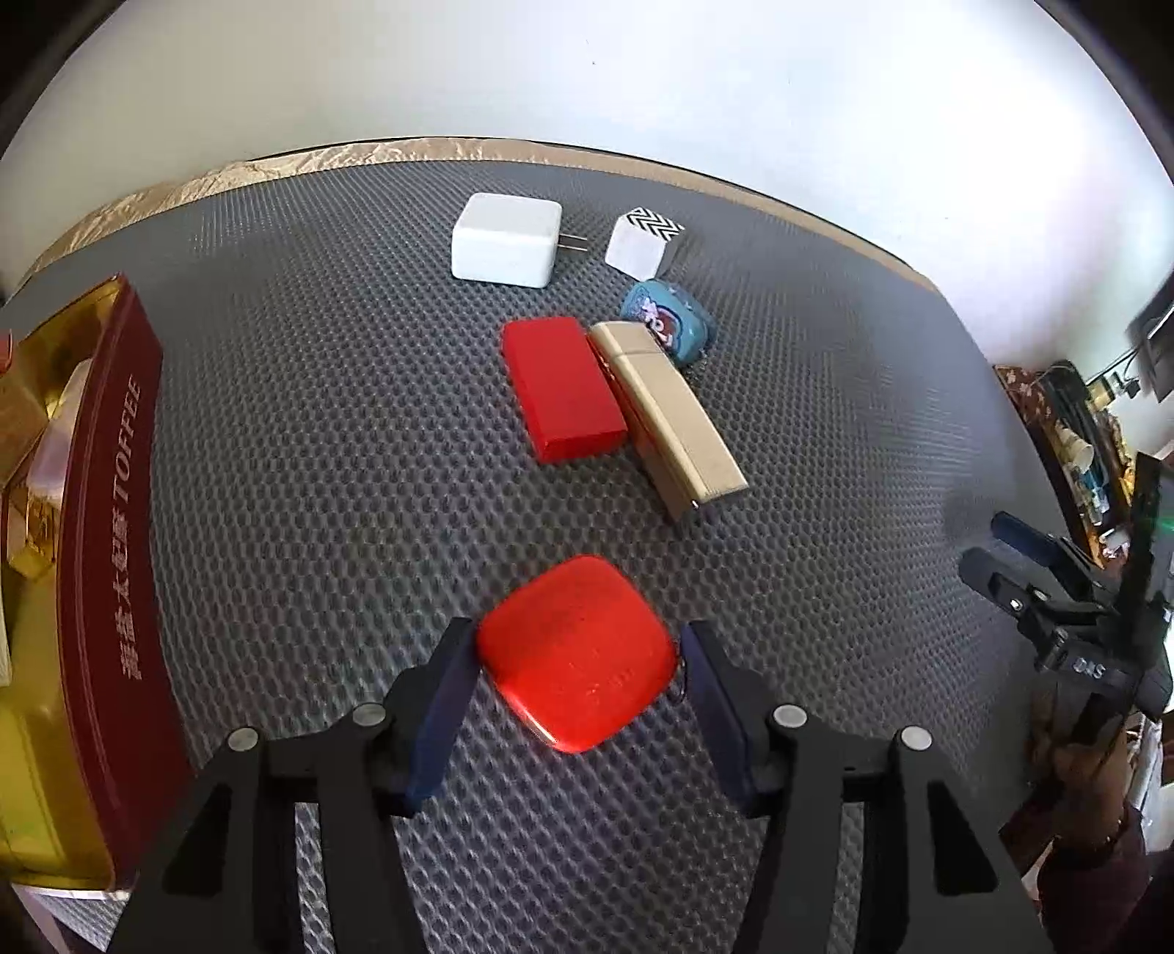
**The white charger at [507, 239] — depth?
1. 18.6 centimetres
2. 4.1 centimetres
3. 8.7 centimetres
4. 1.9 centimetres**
1. 18.6 centimetres

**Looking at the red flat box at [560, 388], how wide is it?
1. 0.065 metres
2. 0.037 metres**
2. 0.037 metres

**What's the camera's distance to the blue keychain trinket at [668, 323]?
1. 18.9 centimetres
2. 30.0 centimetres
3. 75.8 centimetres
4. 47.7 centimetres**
1. 18.9 centimetres

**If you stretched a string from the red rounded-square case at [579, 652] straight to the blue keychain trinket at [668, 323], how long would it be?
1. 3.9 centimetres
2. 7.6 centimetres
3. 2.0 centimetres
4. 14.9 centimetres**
4. 14.9 centimetres

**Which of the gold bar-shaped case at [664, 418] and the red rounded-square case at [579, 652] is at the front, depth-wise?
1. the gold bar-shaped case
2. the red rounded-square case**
2. the red rounded-square case

